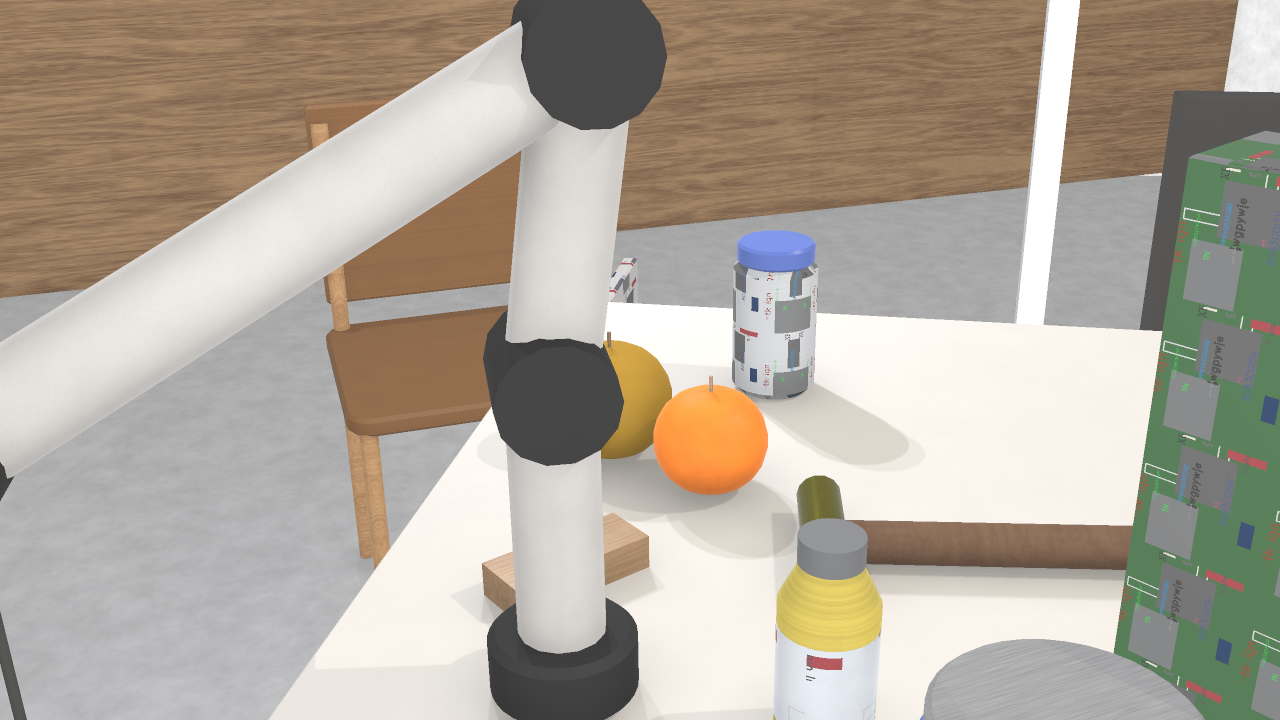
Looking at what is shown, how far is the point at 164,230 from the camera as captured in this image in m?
3.87

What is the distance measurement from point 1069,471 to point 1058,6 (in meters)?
2.36

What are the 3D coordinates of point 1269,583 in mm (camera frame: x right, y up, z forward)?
(226, -80, 462)

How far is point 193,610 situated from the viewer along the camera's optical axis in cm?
226.2

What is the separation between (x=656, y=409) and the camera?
830 mm

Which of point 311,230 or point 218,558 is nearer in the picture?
point 311,230

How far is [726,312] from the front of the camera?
1113 millimetres

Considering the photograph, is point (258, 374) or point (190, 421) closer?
point (190, 421)

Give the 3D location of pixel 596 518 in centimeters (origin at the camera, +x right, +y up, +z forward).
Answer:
(-2.0, -7.2, 58.7)

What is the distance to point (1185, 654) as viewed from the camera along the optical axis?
0.50 m

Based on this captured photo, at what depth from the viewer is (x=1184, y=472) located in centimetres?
47.6

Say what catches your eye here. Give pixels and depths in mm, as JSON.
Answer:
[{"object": "jar", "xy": [774, 314], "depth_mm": 912}]

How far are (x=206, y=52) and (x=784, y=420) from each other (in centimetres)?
326.0

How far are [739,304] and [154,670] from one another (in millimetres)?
1561

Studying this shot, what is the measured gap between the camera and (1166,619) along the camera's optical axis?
19.63 inches

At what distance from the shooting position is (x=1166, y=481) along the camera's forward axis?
1.583 feet

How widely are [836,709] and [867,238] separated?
374.0 cm

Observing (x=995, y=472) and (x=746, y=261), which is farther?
(x=746, y=261)
